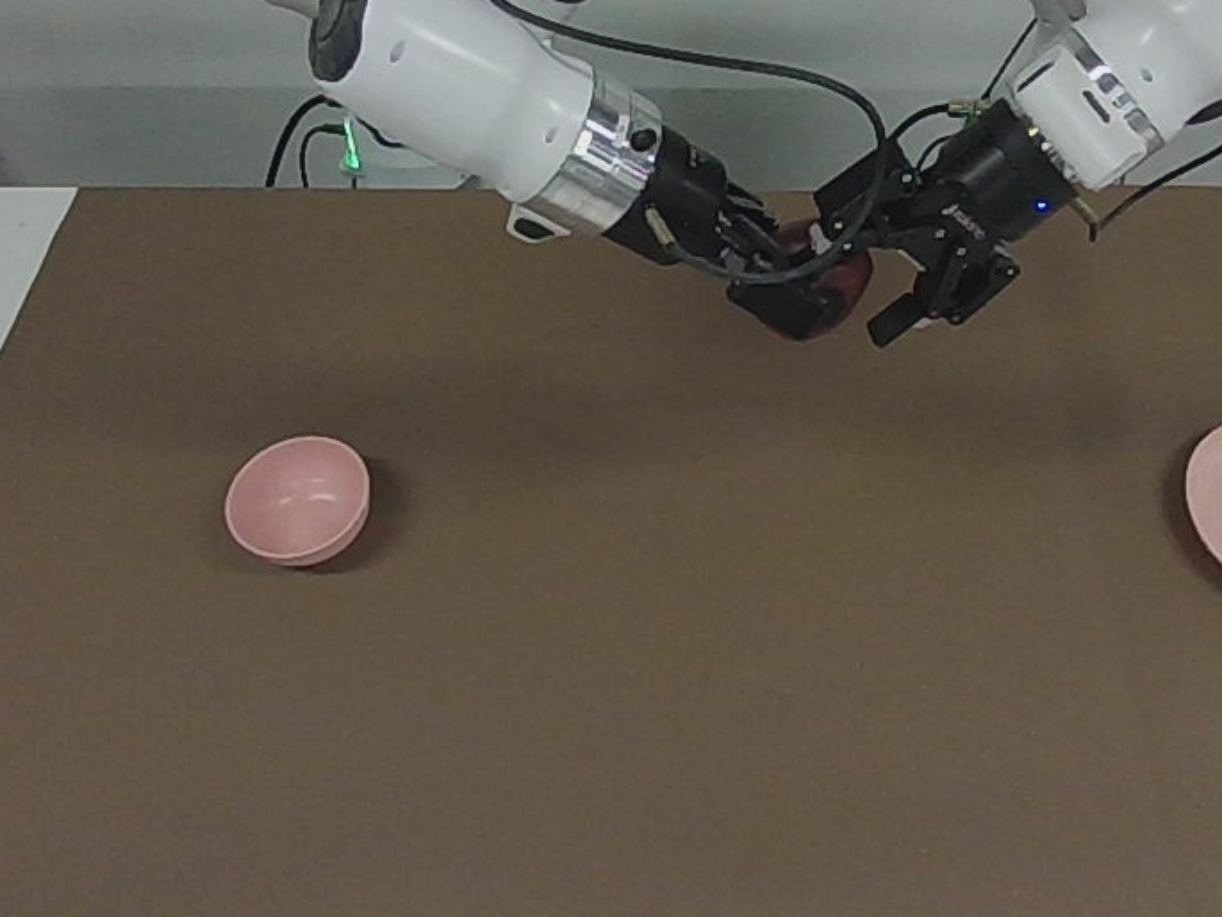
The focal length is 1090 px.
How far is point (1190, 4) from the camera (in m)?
0.57
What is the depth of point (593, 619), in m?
0.93
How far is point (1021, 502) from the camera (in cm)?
100.9
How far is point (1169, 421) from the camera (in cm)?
105.1
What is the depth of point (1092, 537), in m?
0.99
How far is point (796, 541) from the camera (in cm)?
98.1
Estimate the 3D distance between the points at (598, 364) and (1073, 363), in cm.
47.6
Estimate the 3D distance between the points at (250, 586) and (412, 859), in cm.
28.1
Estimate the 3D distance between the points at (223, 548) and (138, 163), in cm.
137.3
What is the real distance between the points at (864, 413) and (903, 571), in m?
0.17
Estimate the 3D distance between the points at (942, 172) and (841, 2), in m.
1.25
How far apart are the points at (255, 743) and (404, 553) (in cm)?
19.0
